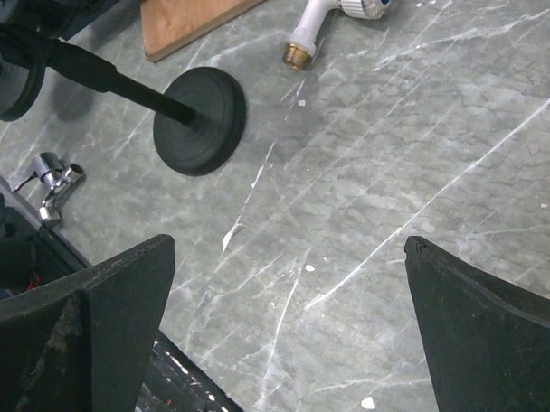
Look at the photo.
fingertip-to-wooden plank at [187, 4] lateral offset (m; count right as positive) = -0.118
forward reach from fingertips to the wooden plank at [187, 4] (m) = 0.339
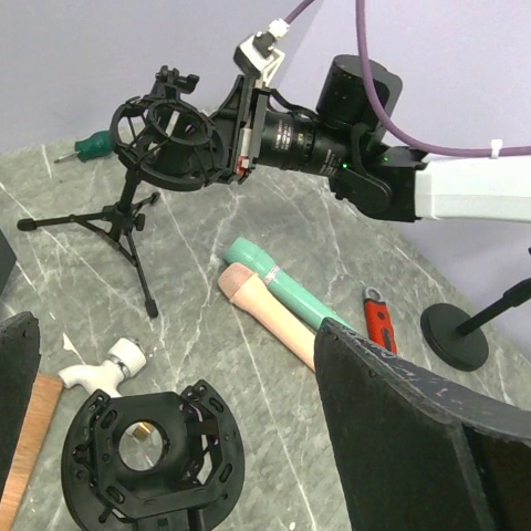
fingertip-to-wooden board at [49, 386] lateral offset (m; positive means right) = -0.138
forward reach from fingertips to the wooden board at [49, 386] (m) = 0.122
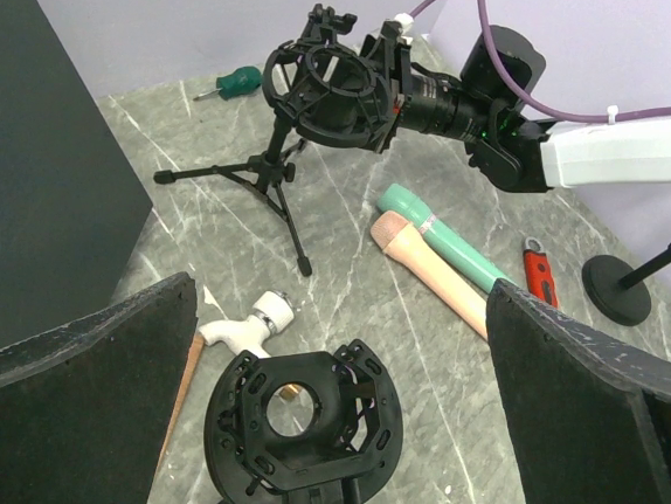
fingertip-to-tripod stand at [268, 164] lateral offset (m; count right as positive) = -0.093
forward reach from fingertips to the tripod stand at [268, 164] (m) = 0.299
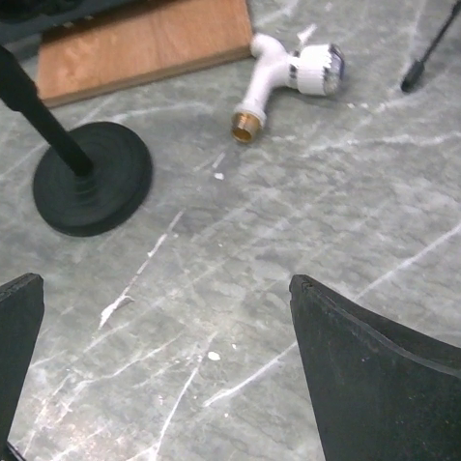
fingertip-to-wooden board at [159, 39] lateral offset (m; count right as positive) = -0.016
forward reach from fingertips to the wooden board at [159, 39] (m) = 0.324
